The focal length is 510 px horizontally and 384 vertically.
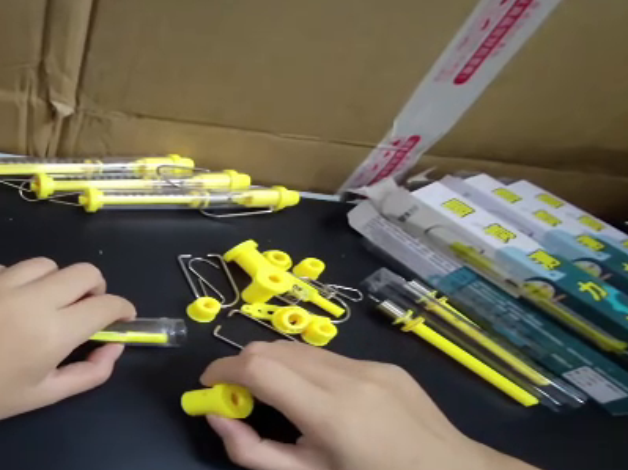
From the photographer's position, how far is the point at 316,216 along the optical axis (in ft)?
1.45

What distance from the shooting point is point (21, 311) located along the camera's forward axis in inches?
7.29

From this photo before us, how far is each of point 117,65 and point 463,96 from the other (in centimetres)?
23.6

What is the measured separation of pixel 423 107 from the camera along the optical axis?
43.6 centimetres

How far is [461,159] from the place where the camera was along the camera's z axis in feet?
1.60

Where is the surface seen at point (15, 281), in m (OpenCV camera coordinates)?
(-0.124, 0.025, 0.199)

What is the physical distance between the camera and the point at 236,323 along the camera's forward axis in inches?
12.33

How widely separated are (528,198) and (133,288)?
298mm

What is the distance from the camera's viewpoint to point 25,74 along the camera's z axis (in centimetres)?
31.6

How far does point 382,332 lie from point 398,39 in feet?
0.79

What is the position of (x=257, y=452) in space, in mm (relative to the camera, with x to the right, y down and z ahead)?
(-20, 125, 222)

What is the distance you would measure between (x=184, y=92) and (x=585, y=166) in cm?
33.1

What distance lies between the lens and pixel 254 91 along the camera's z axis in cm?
38.6

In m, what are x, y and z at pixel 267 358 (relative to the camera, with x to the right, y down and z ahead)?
(-0.017, 0.070, 0.225)

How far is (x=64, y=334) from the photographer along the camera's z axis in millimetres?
199

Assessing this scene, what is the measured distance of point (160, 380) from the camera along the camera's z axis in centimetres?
24.5

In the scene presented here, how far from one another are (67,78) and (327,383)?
29.2 centimetres
